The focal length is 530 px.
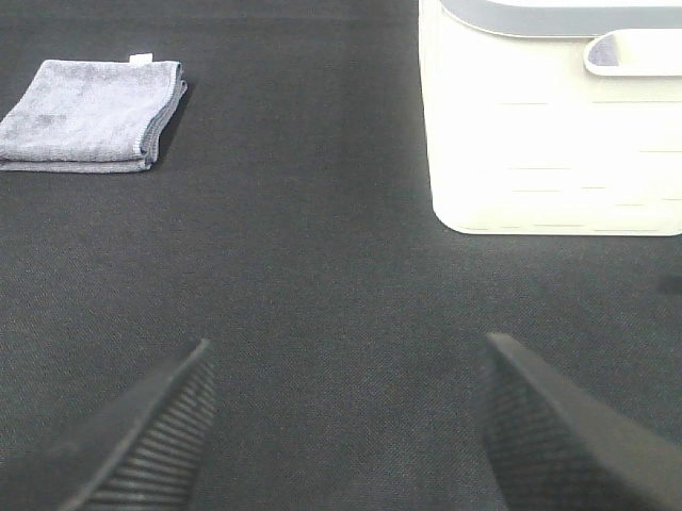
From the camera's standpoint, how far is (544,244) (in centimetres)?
45.3

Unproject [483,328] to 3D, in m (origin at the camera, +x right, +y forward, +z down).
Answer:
(0.107, 0.403, 0.069)

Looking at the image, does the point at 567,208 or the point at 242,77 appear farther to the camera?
the point at 242,77

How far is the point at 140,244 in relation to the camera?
46.4 cm

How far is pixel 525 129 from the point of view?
0.351m

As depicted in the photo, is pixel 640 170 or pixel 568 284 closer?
pixel 640 170

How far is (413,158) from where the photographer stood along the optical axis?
0.525 meters

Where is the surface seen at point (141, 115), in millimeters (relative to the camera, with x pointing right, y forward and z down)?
(-200, 537, -122)

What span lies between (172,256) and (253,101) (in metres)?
0.219

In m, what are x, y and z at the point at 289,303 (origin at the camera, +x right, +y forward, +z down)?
(-0.041, 0.421, 0.053)

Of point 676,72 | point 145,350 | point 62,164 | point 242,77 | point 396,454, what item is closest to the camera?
point 676,72

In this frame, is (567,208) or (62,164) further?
(62,164)

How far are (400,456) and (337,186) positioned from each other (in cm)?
24.9

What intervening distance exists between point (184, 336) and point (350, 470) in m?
0.157

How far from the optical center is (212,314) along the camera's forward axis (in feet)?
1.366

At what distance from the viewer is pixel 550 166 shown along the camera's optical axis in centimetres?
38.0

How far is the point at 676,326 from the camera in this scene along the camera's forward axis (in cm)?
40.0

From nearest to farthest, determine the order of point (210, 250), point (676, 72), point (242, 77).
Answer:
point (676, 72) < point (210, 250) < point (242, 77)

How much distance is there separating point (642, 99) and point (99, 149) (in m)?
0.449

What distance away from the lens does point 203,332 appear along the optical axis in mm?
406

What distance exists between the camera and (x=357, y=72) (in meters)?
0.620

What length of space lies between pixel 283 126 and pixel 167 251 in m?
0.189

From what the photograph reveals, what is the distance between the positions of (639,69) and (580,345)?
0.194 metres
